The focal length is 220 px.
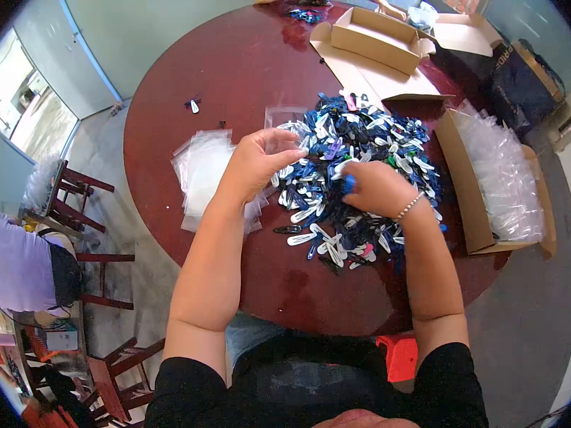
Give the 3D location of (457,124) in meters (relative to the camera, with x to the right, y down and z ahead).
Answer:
(0.366, -0.193, 0.333)

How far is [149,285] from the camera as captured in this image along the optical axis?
42.05 inches

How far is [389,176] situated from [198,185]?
315mm

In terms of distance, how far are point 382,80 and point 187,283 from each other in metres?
0.666

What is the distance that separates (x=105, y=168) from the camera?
143.3 cm

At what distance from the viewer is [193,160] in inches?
15.41

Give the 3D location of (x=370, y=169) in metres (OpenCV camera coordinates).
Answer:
(0.118, -0.062, 0.287)

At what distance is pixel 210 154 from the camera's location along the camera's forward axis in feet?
1.307

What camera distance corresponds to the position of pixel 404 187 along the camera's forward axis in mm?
269

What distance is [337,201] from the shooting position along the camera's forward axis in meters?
0.366

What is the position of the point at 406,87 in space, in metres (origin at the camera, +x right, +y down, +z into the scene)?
(0.343, -0.361, 0.480)

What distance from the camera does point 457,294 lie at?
23.2 centimetres

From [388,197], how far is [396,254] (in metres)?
0.128

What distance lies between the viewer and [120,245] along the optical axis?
1.172 metres

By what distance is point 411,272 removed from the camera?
10.91 inches

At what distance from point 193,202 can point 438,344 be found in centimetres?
45.0
